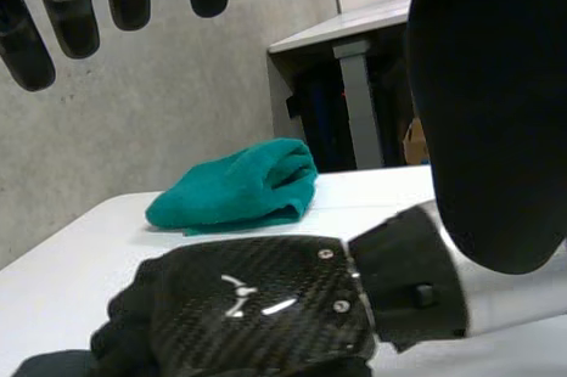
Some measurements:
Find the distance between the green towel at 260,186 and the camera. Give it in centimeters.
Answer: 58.7 cm.
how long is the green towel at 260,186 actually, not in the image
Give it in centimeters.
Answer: 22.2 cm.
